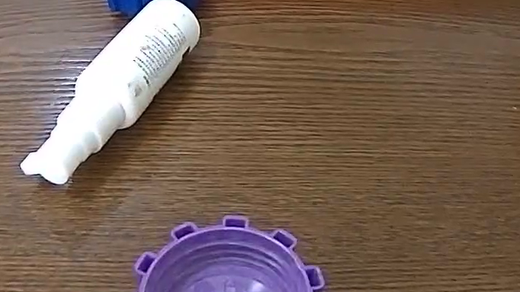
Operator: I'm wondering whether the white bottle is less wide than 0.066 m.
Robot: Yep.
